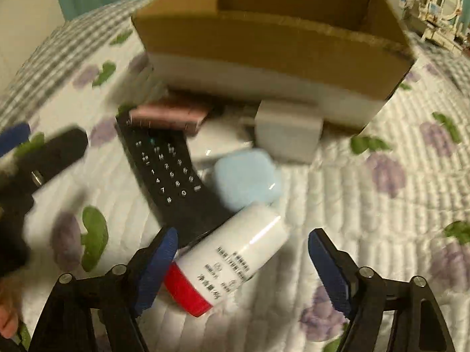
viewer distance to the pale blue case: 0.149 meters
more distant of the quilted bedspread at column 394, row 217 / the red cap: the quilted bedspread
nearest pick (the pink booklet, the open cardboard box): the open cardboard box
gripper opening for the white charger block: 0.052 meters
